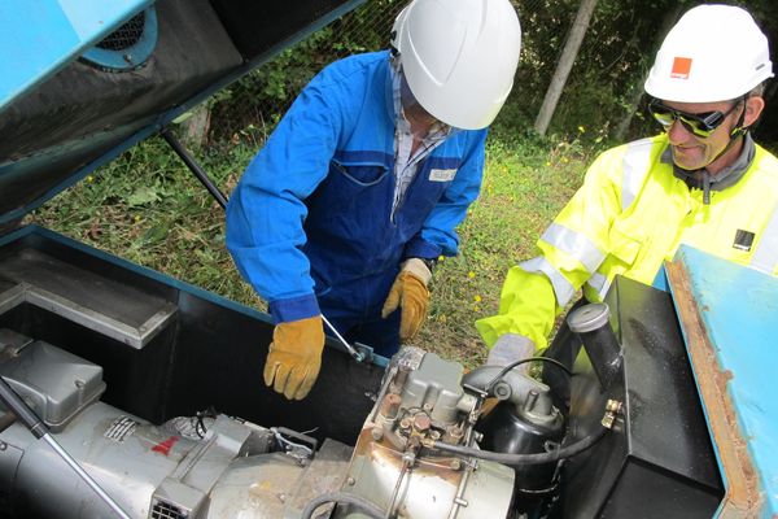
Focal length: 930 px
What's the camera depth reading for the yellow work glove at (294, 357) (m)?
Approx. 1.81m.
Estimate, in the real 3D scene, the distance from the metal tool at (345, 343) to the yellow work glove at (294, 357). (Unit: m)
Approx. 0.15m.
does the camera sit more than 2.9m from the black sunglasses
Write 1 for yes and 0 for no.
0
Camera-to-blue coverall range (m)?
Approx. 2.06m.
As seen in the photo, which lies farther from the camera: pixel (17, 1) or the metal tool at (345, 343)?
The metal tool at (345, 343).
